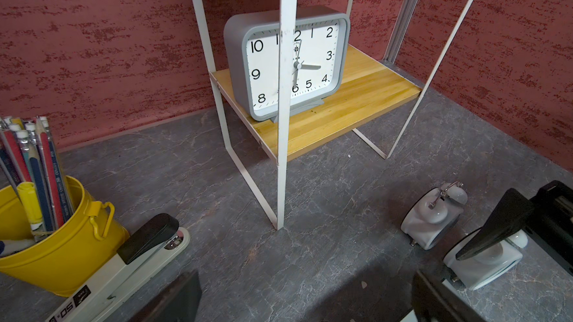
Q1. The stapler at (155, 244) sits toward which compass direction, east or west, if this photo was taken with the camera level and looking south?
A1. East

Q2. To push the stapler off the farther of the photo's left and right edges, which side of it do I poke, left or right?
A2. Left

